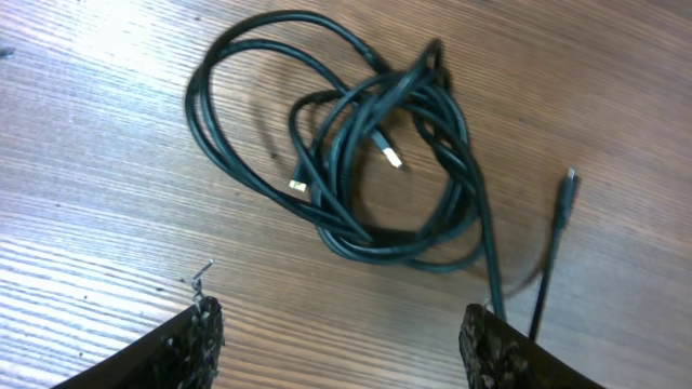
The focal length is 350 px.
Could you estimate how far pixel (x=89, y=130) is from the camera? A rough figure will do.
8 inches
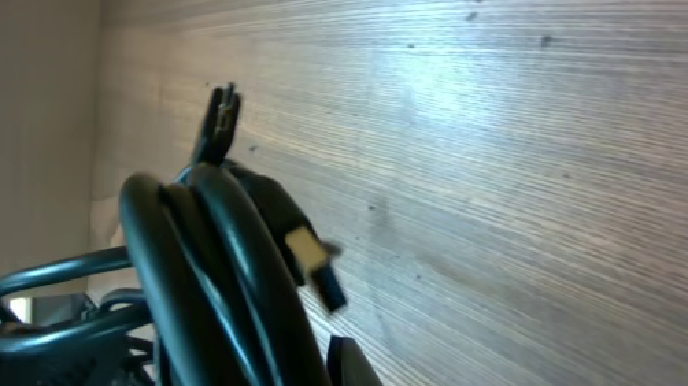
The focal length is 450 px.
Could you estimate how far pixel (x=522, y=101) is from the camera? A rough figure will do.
11 inches
